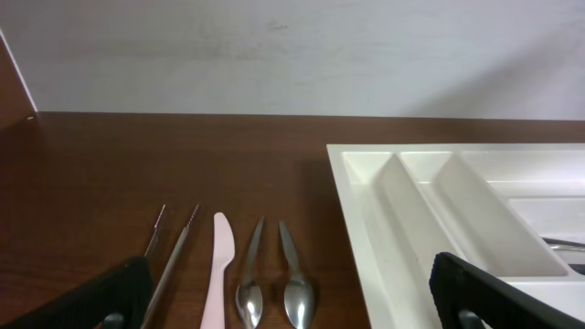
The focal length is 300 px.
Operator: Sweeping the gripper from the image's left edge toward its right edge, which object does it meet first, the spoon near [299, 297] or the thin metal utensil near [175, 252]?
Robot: The thin metal utensil.
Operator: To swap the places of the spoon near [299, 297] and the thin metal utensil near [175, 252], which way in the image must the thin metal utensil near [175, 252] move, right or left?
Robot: Right.
